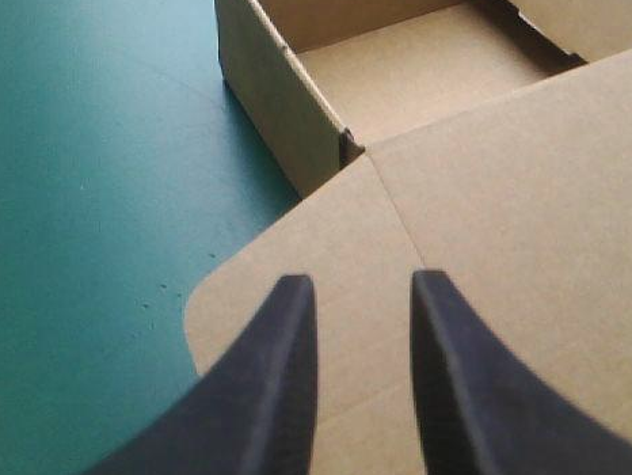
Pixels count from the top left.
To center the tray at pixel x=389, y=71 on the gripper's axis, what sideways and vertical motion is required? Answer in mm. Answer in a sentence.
Aligning the claw with the tray at pixel x=389, y=71 in the gripper's frame takes 26 millimeters right and 52 millimeters down.
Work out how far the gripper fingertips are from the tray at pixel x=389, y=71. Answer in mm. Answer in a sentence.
From the fingertips, the distance to the tray at pixel x=389, y=71 comes to 381 millimeters.
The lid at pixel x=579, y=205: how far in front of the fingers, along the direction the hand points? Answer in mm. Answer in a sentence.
Along the gripper's pointing direction, the lid at pixel x=579, y=205 lies ahead of the fingertips by 138 millimeters.
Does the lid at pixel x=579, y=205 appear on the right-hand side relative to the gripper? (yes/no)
yes
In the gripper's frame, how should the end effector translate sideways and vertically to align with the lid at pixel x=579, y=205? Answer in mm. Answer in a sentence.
Aligning the claw with the lid at pixel x=579, y=205 in the gripper's own frame takes 88 millimeters right and 45 millimeters down.
